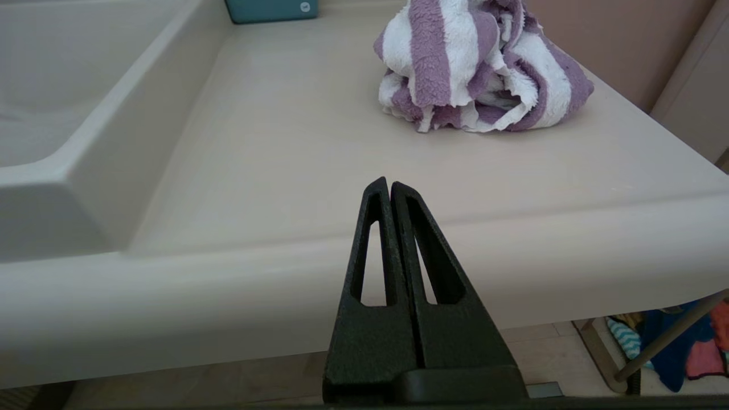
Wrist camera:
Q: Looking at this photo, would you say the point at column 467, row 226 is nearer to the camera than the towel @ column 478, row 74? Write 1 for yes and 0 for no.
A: 1
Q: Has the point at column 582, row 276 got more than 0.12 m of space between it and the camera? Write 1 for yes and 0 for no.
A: 1
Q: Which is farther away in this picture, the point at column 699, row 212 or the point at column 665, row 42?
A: the point at column 665, row 42
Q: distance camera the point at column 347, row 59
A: about 0.36 m
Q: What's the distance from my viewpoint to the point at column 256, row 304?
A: about 0.18 m
